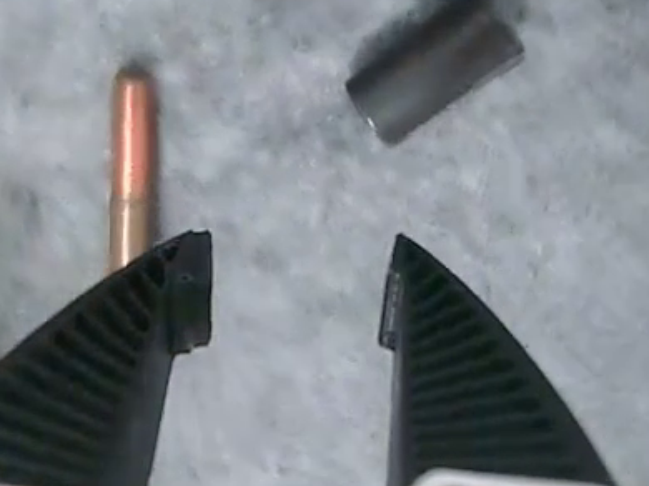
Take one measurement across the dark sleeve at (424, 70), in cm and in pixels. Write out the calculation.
Actual size ≈ 3.3 cm
Endpoints: (361, 113), (500, 19)
Size in the image = √((500 − 361)² + (113 − 19)²) = 168 px
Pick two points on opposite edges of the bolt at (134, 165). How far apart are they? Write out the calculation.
Actual size ≈ 1.1 cm
Endpoints: (112, 165), (158, 166)
Size in the image = √((158 − 112)² + (166 − 165)²) = 46 px
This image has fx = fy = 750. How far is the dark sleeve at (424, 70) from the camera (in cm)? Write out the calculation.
Depth = focal length × actual size / size in the image = 750 × 3.3 / 168 = 14.7 cm
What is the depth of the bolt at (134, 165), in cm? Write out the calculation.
Depth = focal length × actual size / size in the image = 750 × 1.1 / 46 = 17.9 cm
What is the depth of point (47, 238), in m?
0.187
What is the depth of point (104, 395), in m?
0.091
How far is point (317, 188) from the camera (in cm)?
17.9
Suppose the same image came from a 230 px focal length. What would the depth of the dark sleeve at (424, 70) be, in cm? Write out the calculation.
Depth = focal length × actual size / size in the image = 230 × 3.3 / 168 = 4.5 cm
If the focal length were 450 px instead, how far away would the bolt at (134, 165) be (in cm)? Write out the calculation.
Depth = focal length × actual size / size in the image = 450 × 1.1 / 46 = 10.8 cm
